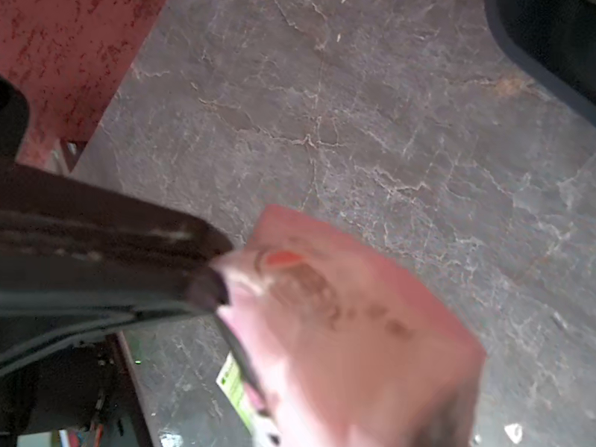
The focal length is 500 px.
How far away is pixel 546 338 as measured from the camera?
0.757ft

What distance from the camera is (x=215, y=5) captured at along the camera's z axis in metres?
0.48

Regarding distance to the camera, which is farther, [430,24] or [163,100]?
[163,100]

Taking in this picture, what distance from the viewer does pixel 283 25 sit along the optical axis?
408 mm

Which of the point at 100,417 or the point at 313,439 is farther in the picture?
the point at 100,417

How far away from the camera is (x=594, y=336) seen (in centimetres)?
21.6

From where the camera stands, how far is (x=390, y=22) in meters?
0.33

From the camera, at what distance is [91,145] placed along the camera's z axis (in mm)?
606

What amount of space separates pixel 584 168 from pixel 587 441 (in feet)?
0.39

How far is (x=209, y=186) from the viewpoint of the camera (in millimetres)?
442

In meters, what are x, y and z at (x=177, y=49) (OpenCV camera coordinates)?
(-0.115, -0.163, 0.516)

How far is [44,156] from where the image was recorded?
2.221ft

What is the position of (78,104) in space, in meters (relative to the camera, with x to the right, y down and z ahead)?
(-0.260, -0.138, 0.653)

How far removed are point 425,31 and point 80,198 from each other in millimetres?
278

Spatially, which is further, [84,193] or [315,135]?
[315,135]

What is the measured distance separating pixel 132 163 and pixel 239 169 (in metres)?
0.17

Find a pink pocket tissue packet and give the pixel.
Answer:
(364, 377)
